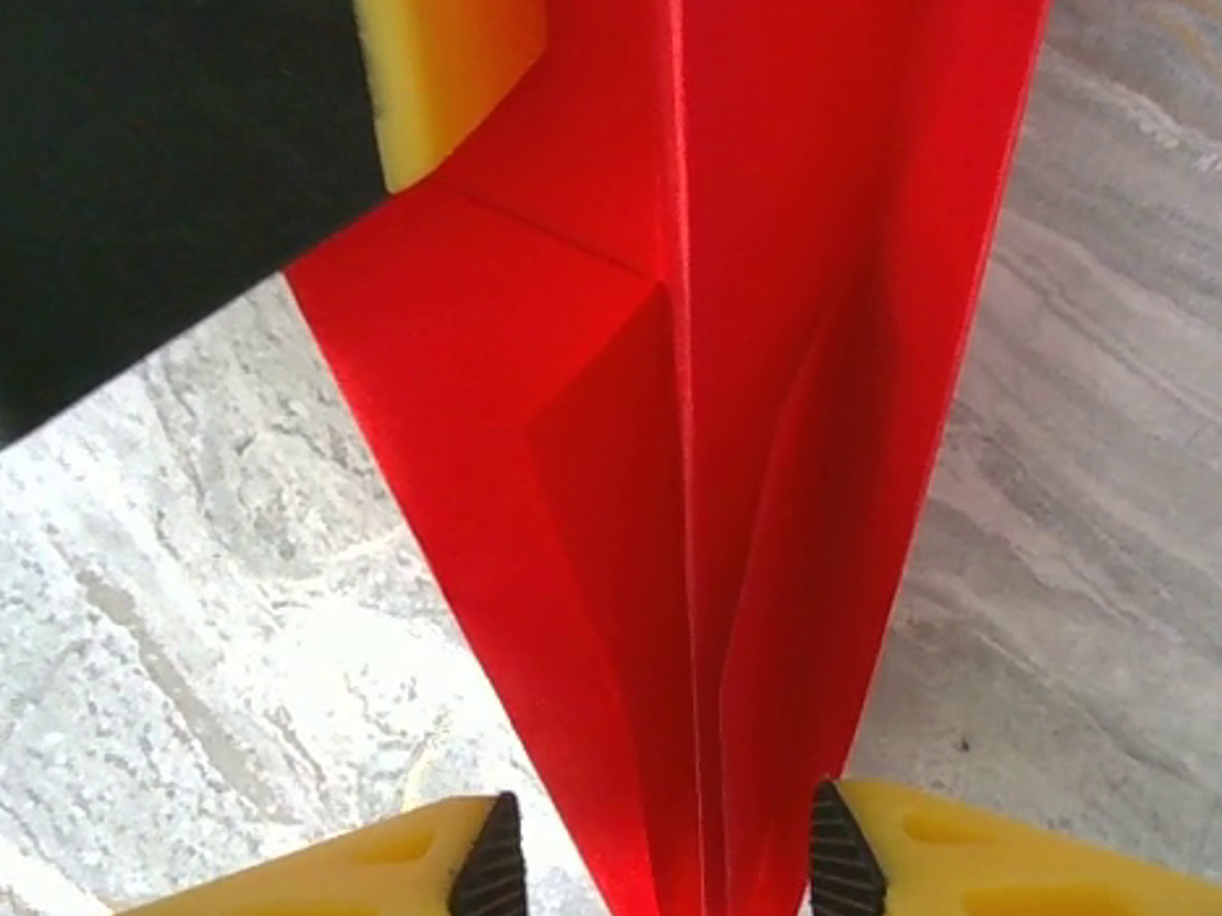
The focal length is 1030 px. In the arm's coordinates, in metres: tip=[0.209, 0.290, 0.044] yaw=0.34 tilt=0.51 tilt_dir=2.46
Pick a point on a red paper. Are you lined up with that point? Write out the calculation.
Red paper: at (642, 349)
Spot straight below the gripper: (699, 789)
Error right in the picture ≈ -0.003 m
Error up in the picture ≈ 0.045 m
Picture right, in the arm's axes = (cos(yaw), sin(yaw)) = (cos(0.34), sin(0.34)) = (0.943, 0.333)
Picture up, in the arm's axes = (-sin(yaw), cos(yaw)) = (-0.333, 0.943)
Move = error right × picture right + error up × picture up = -0.003 × (0.943, 0.333) + 0.045 × (-0.333, 0.943) = (-0.018, 0.041) m
New position = tip + move = (0.209, 0.290) + (-0.018, 0.041) = (0.191, 0.331) m
Length of the move = √((-0.018)² + 0.041²) = 0.045 m
Lined up (within 0.02 m)? 0.045 ≥ 0.02, so no
